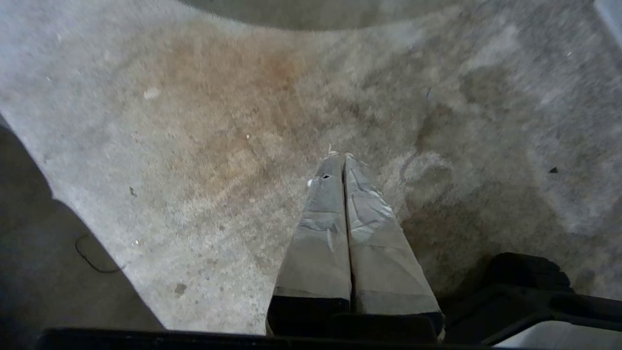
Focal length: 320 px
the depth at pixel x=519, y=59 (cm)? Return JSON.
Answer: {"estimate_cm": 49.5}
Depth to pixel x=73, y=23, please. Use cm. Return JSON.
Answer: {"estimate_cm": 50.0}
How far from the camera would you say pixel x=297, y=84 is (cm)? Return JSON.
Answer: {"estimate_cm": 50.6}
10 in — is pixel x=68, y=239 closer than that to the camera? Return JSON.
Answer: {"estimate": false}
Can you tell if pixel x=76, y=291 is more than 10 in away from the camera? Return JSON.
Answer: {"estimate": true}
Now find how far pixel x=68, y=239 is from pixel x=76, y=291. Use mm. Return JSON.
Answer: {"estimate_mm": 95}
